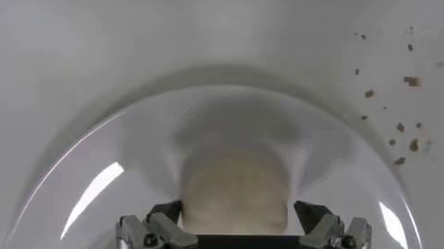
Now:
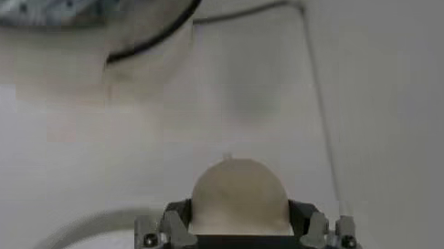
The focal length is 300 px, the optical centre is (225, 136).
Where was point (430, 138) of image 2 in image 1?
out of view
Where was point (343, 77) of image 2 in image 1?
out of view
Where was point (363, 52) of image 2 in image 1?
out of view
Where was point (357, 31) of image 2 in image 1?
out of view
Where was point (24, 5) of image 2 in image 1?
out of view
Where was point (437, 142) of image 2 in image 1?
out of view
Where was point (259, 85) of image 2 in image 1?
out of view
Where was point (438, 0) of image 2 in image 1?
out of view
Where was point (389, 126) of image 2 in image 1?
out of view
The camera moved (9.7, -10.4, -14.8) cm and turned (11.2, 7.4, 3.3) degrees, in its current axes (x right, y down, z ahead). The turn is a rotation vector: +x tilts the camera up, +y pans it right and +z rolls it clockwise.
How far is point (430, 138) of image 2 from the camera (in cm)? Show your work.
In image 1: out of view, so can't triangulate
Estimated depth ≈ 30.3 cm
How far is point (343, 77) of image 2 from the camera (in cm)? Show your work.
In image 1: out of view, so can't triangulate
Estimated depth ≈ 43.5 cm
